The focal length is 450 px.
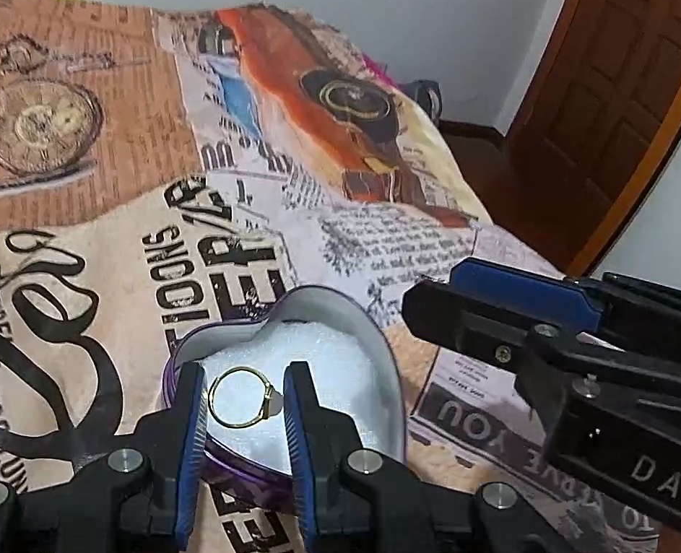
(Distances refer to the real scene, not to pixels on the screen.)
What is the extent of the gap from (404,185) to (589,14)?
175.5 cm

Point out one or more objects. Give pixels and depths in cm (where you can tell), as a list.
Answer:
- blanket [74,147]: 35.6 cm
- wooden door [644,39]
- thin gold ring [264,395]
- heart-shaped tin [380,371]: 19.6 cm

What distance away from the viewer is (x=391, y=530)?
0.212ft

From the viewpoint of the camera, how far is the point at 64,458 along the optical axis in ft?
0.45

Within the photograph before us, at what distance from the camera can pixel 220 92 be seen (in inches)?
18.84

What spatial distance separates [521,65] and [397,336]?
2145mm

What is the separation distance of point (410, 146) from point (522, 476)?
0.51 meters

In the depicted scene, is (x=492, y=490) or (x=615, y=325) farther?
(x=615, y=325)

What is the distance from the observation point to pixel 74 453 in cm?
13.9

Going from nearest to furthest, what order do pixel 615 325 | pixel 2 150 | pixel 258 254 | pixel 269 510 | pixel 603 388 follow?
pixel 603 388 < pixel 615 325 < pixel 269 510 < pixel 258 254 < pixel 2 150

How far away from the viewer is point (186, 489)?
0.237ft

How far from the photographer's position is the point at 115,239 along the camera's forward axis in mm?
241

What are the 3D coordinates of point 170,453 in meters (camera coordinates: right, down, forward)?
(-0.032, 0.036, 0.079)

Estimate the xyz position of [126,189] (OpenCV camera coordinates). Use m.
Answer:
(-0.185, -0.077, 0.352)

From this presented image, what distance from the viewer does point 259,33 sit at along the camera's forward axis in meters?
0.62

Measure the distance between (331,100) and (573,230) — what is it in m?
1.64

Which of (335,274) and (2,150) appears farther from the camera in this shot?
(2,150)

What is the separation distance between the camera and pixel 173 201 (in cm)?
33.4
